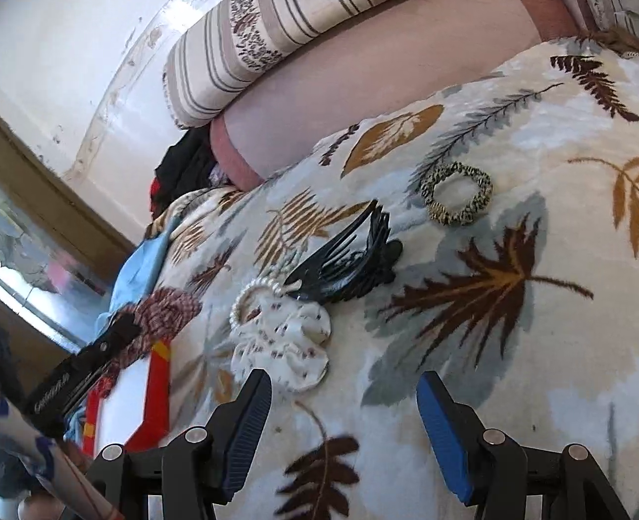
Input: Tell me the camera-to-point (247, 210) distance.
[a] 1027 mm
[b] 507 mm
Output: b
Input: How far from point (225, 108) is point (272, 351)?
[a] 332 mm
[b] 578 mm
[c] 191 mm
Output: b
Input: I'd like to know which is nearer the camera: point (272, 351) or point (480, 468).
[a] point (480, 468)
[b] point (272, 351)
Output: a
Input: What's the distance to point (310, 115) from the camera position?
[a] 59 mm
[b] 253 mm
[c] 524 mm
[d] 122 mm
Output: c
